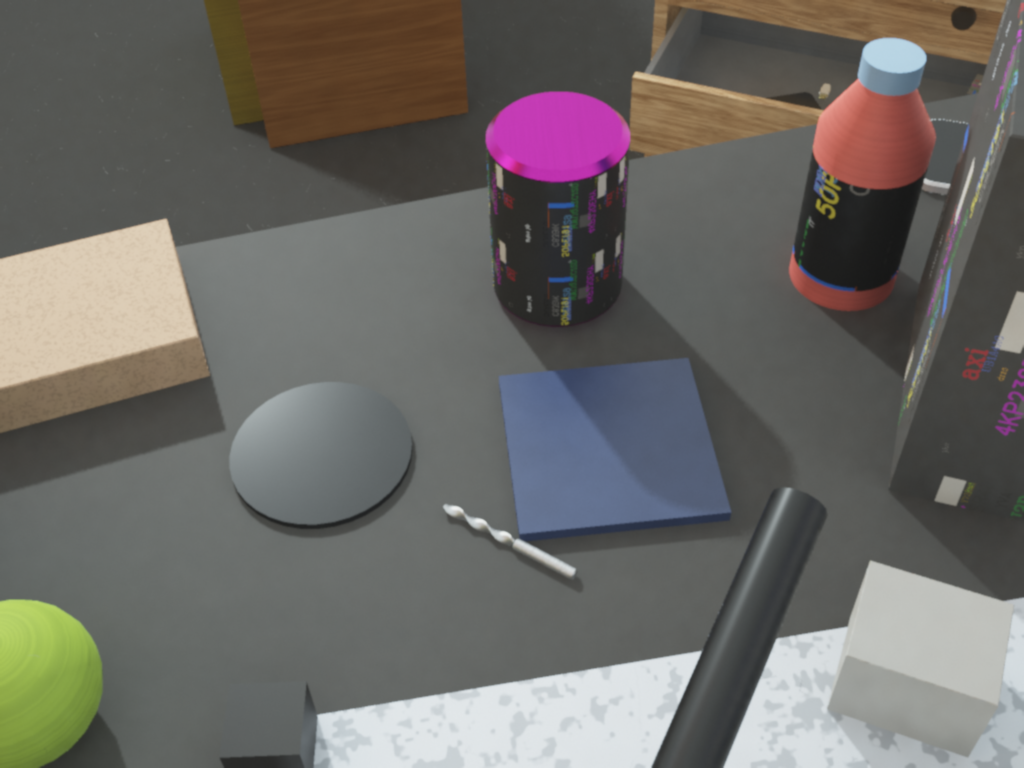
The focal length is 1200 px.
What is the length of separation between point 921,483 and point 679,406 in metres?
0.12

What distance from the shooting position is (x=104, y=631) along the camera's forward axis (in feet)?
1.81

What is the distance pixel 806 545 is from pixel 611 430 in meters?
0.19

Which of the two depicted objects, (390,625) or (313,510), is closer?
(390,625)

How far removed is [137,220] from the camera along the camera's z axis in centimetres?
187.4

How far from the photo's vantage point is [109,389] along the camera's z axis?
0.64 m

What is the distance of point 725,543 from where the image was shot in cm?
57.4

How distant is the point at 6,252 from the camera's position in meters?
1.83

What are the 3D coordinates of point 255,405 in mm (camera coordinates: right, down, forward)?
(-137, 11, 641)

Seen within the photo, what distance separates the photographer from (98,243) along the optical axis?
0.68 meters

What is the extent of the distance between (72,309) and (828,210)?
1.336 ft

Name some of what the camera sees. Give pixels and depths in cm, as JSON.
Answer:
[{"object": "coaster", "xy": [321, 455], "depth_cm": 61.2}, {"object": "tile", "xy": [610, 450], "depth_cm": 60.5}]

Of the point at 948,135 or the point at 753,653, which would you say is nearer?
the point at 753,653

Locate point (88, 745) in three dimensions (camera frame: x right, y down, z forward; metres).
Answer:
(-0.181, 0.155, 0.514)

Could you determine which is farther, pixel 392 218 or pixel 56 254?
pixel 392 218

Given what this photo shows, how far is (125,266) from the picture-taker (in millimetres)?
670

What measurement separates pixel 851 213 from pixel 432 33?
1396 mm

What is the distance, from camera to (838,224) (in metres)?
0.64
